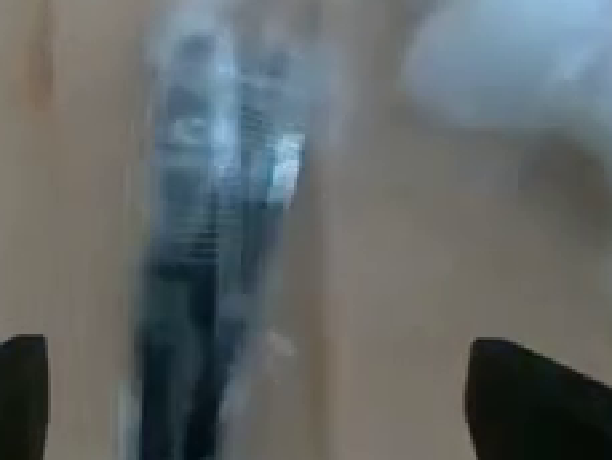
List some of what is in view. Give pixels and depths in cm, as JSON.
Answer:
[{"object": "slim silvery tube", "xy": [199, 274], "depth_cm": 13.7}]

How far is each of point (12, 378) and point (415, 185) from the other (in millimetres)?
72

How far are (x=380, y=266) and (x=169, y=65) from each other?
1.80 inches

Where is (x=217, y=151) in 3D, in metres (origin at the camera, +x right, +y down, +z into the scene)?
(-0.014, -0.012, 0.136)

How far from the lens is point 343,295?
139 millimetres

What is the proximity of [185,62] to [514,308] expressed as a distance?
2.49 inches

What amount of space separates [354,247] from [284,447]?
0.034 meters

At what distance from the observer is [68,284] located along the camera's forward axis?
13.9cm

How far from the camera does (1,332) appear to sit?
14.0cm

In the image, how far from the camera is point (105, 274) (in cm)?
13.9

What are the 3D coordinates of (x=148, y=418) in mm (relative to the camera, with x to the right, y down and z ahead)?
(-26, 30, 138)

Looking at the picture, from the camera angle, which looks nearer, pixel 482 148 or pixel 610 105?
pixel 610 105

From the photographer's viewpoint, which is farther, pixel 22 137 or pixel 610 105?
pixel 22 137

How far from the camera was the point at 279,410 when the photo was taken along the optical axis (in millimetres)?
140

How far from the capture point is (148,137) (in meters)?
0.137

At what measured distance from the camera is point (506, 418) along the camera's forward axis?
0.099m

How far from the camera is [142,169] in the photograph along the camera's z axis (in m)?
0.137
